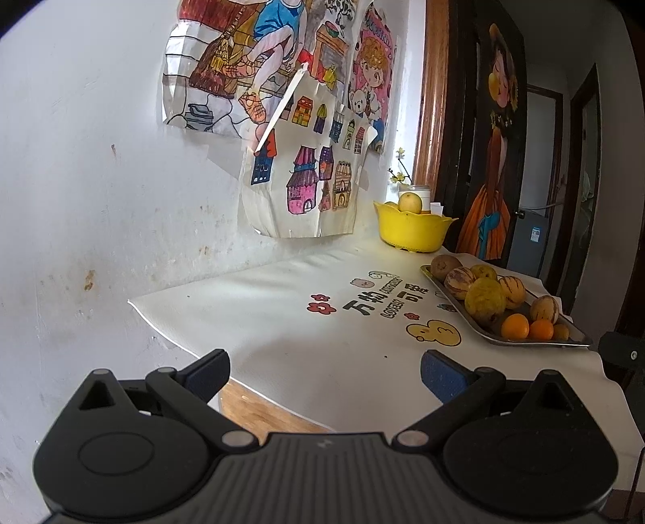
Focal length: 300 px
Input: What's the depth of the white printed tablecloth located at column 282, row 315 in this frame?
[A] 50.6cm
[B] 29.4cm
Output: B
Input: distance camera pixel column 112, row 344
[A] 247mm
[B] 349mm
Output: A
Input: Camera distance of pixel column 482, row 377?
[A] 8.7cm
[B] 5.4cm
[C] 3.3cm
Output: A
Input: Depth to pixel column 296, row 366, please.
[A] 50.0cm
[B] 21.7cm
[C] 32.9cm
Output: B
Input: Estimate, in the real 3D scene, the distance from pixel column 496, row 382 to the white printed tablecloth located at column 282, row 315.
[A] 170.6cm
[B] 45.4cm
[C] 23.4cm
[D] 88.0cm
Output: C
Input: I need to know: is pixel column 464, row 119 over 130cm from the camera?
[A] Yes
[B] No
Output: B
